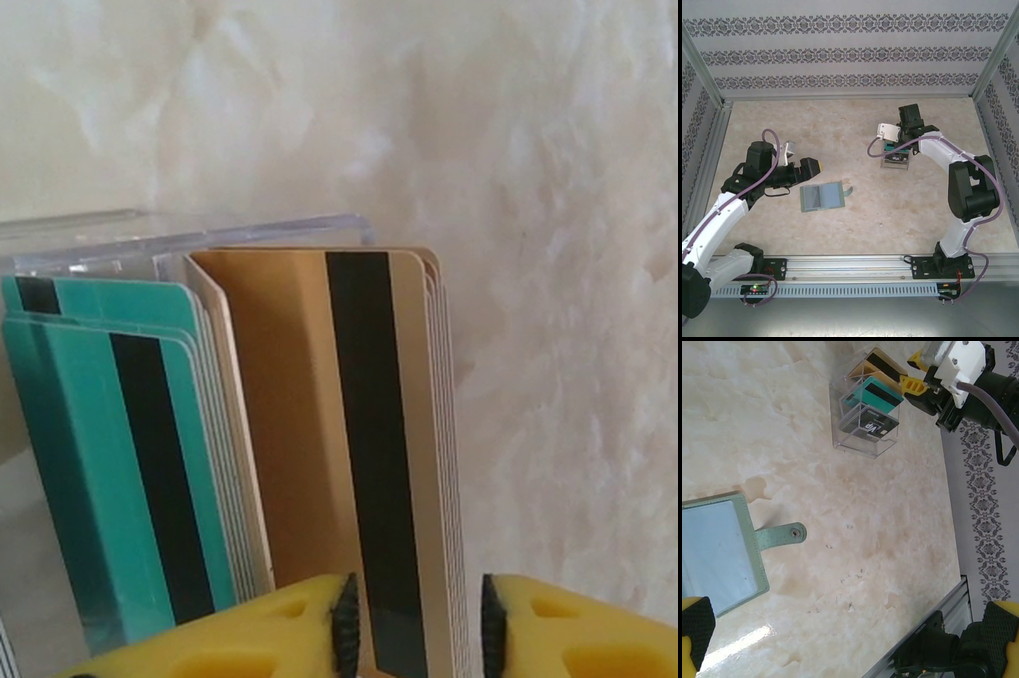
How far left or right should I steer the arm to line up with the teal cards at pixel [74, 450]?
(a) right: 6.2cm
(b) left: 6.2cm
b
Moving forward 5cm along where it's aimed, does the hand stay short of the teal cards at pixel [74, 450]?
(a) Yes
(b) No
b
